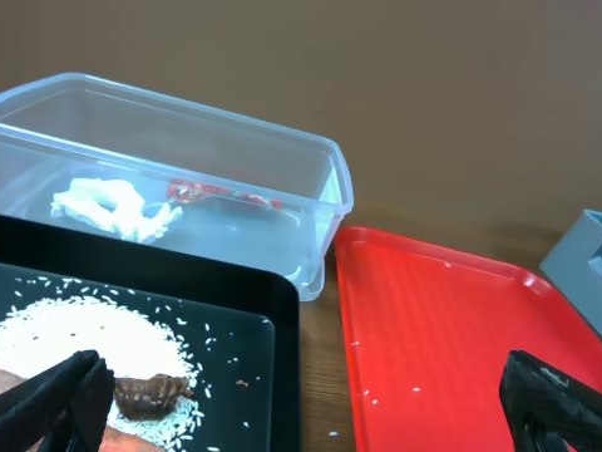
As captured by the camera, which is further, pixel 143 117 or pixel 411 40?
pixel 411 40

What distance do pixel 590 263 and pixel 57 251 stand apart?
608 mm

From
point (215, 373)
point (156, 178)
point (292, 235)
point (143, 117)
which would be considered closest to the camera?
point (215, 373)

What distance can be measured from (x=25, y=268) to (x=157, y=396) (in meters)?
0.171

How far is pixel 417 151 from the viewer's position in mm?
603

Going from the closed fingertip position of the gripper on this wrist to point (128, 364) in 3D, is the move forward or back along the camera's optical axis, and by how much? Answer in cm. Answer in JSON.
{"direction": "forward", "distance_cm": 17.8}

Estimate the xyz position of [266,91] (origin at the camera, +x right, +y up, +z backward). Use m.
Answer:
(-0.048, 0.187, -0.565)

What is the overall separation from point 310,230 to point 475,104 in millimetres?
367

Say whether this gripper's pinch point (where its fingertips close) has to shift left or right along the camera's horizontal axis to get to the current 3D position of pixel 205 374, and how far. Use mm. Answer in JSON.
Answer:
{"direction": "left", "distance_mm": 68}

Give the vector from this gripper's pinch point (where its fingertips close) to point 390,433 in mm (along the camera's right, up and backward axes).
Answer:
(63, -114, -192)

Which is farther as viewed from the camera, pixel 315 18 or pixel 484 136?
pixel 484 136

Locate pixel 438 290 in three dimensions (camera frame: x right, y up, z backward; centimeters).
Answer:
(15.8, -7.4, -46.4)

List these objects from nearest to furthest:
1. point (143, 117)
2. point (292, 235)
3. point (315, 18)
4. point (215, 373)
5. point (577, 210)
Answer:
point (215, 373) < point (292, 235) < point (143, 117) < point (315, 18) < point (577, 210)

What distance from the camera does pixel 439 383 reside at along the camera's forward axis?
340mm

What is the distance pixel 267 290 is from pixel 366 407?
12.0cm

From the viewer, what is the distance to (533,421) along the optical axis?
81mm

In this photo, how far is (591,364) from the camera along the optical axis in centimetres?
41.7

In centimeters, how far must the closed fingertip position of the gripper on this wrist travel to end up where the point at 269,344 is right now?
24.2

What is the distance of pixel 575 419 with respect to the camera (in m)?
0.068

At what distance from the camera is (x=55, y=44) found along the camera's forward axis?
0.540 meters

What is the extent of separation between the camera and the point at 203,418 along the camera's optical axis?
0.259m

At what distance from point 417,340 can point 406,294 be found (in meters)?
0.069

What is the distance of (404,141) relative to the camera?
59.7 cm

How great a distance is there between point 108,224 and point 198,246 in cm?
8.1

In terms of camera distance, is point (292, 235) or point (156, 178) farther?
point (292, 235)

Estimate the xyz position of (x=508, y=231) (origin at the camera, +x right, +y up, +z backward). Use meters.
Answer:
(0.346, -0.009, -0.670)

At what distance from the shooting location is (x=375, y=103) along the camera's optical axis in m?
0.571
